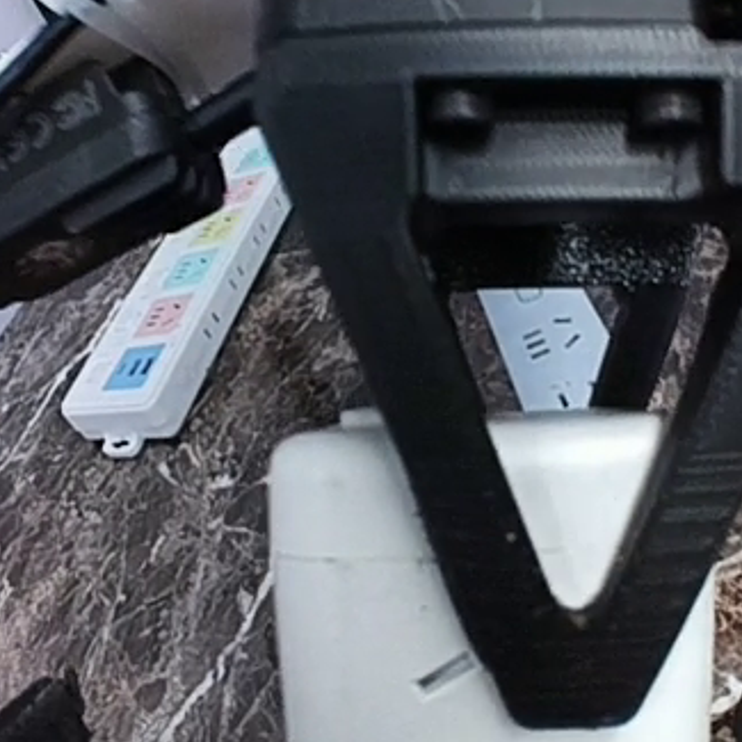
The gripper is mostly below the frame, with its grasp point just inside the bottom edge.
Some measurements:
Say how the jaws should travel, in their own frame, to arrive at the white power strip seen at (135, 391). Left by 0.151 m / down by 0.117 m / forward by 0.295 m.
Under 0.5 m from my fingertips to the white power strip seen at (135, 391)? Yep.
